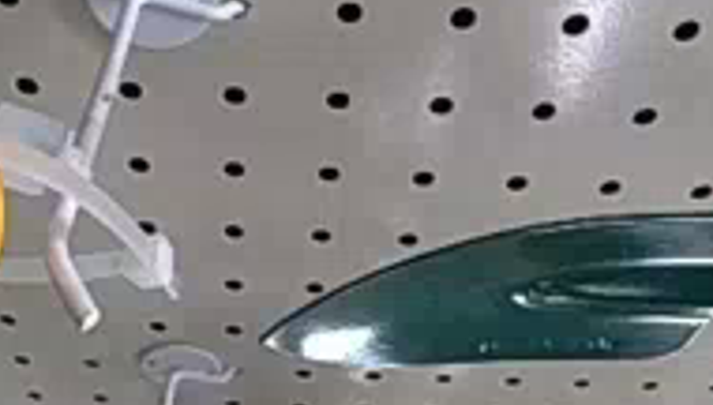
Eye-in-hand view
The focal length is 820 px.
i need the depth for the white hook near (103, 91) The depth is 0.174 m.
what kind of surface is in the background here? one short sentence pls It's a light grey pegboard with rows of round black holes.
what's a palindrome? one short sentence A palindrome is a word or phrase that reads the same backwards as forwards, like "level".
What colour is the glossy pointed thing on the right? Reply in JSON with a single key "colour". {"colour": "dark green"}
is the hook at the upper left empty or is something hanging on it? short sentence Something is hanging on it, by a pale translucent strap or loop.
